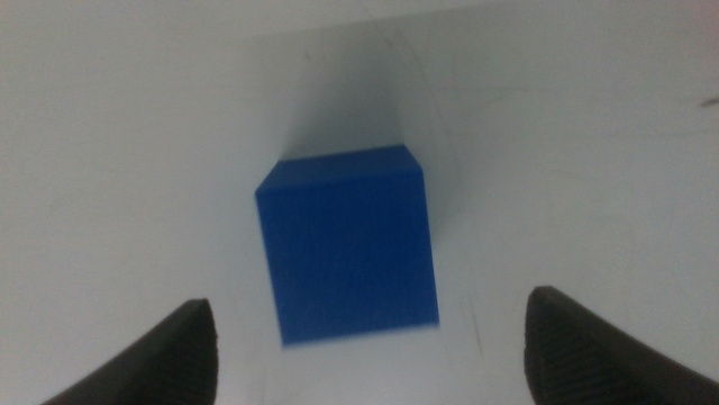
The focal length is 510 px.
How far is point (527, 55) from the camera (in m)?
0.18
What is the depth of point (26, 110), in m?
0.18
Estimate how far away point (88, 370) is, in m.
0.20
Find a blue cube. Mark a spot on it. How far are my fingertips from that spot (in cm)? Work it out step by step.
Where the fingertips would meet: pixel (376, 335), depth ≈ 11.9 cm
Blue cube: pixel (349, 248), depth ≈ 14.5 cm
Ahead = object depth − fingertip depth = 14.5 − 11.9 = 2.6 cm
Right of the fingertips ≈ -0.7 cm
Down from the fingertips ≈ -1.8 cm
Distance = √(ahead² + right² + down²) = √(2.6² + (-0.7)² + (-1.8)²) = 3.2 cm
